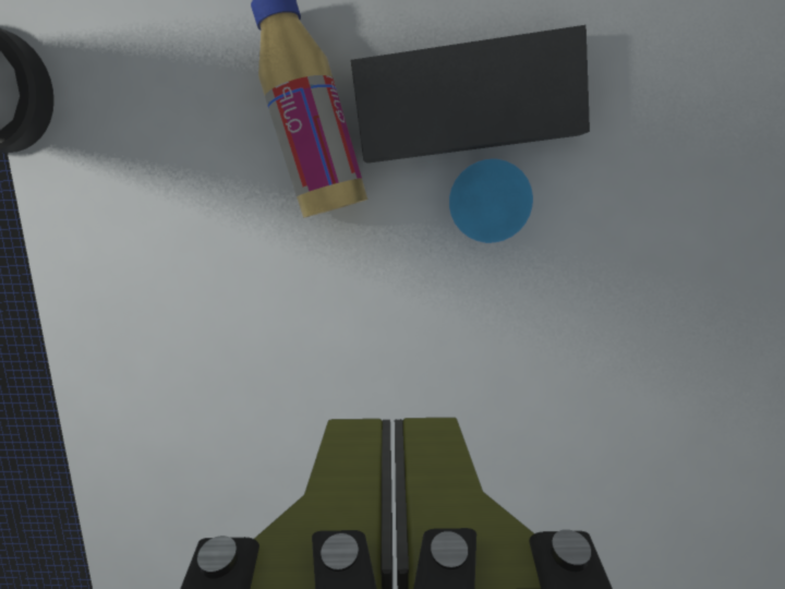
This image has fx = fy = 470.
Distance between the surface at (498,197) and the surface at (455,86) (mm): 84
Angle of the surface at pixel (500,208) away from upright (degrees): 79
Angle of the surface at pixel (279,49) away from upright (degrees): 68
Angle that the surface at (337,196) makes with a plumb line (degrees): 71
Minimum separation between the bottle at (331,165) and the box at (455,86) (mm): 4
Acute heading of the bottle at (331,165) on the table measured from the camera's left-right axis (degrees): 74
